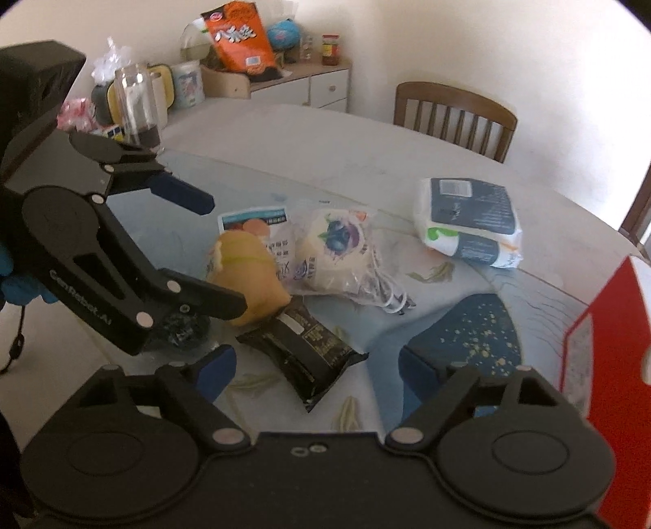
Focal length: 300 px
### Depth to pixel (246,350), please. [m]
It's about 0.213 m away.

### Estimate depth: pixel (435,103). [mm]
Approximately 906 mm.

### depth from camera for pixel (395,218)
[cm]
The depth is 32.7 cm.

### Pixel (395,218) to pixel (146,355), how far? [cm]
Best guess: 28.1 cm.

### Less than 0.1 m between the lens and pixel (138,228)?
No

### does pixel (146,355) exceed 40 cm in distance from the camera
No

